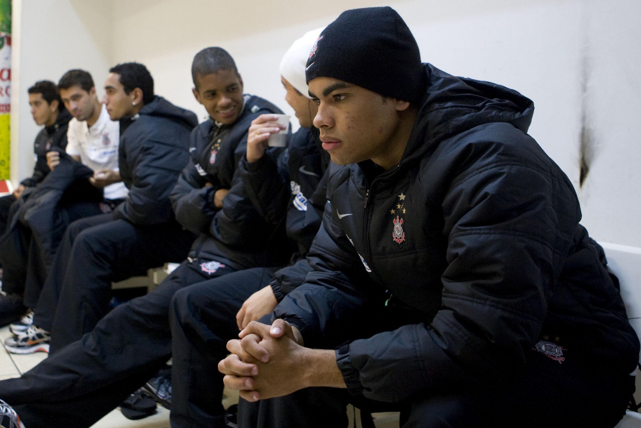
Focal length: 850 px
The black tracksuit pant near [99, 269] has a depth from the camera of 2.72 m.
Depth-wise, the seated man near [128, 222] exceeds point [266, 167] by 0.52 m.
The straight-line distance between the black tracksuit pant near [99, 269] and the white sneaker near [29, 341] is 0.41 m.
